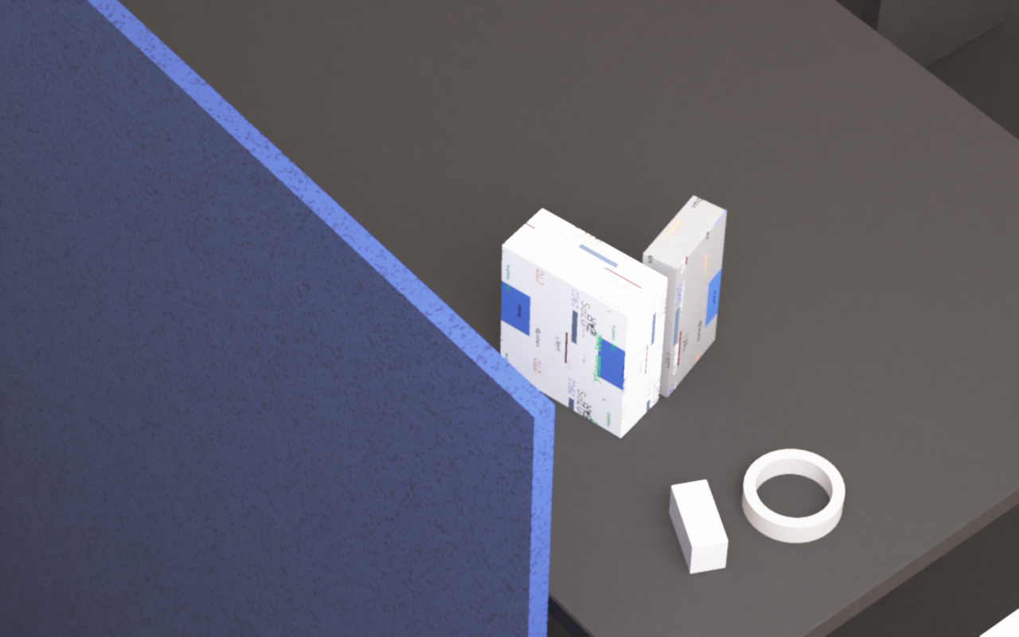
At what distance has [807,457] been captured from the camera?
3.007m

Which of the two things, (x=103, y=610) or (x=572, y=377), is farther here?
(x=103, y=610)

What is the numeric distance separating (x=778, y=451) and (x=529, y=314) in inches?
10.98

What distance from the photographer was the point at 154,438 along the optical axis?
9.881 ft

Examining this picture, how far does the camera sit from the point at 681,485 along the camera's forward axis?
2958 mm

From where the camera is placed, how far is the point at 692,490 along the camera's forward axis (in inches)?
116.31

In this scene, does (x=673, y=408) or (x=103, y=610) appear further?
(x=103, y=610)

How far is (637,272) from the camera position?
116.48 inches

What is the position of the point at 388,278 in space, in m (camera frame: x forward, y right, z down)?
(2.406, -0.095, -0.032)

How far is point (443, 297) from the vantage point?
125.19 inches

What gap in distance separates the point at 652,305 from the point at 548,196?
1.178ft

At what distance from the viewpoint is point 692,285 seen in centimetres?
301.0

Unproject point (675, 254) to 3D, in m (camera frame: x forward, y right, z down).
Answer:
(2.963, 0.160, -0.062)

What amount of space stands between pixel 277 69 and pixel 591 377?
617 millimetres

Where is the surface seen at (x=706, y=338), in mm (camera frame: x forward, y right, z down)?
(3117, 200, 20)

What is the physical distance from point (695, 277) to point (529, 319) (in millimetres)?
169

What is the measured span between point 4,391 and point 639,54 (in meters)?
0.797

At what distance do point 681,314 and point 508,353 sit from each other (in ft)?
0.621

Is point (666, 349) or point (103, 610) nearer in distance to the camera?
point (666, 349)

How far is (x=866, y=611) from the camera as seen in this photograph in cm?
408.1

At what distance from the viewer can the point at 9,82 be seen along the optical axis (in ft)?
9.405
